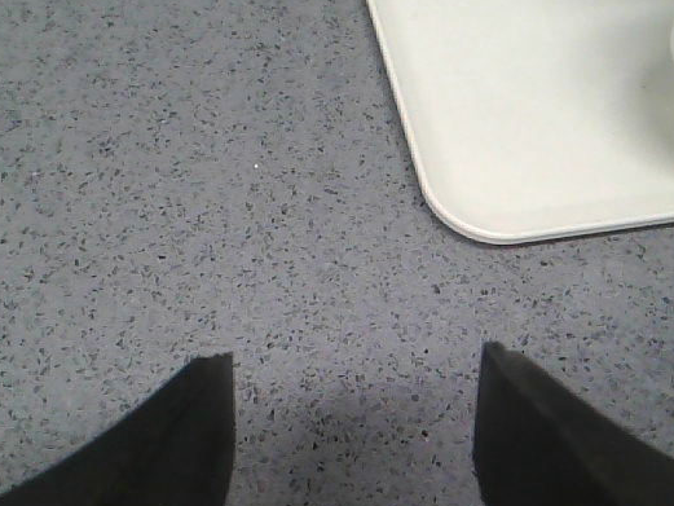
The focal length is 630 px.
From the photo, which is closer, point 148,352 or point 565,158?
point 148,352

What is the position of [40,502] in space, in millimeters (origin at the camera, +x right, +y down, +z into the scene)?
(-32, 27, 71)

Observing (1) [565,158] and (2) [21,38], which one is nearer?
(1) [565,158]

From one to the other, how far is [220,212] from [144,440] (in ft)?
0.653

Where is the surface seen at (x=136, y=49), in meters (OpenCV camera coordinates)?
(-0.100, -0.102, 0.322)

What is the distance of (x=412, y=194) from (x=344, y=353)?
82 millimetres

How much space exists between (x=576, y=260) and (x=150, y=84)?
21.5cm

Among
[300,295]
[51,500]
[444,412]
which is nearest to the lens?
[51,500]

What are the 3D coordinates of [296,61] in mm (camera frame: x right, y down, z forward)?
(-20, -98, 324)

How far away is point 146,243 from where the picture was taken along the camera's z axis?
269 mm

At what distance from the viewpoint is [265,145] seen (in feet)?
0.975

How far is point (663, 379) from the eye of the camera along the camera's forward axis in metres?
0.250

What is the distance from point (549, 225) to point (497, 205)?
2.4 cm

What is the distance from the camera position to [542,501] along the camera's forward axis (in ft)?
0.295

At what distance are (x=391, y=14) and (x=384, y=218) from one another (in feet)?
0.424

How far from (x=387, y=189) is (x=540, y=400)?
0.657ft

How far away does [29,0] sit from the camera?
1.097ft

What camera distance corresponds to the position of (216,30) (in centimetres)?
33.1

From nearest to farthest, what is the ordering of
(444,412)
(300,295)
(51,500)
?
(51,500), (444,412), (300,295)

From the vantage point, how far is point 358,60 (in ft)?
1.070

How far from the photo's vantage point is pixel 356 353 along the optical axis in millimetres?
249

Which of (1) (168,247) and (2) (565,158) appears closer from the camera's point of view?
(1) (168,247)

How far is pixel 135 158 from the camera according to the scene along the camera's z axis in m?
0.289
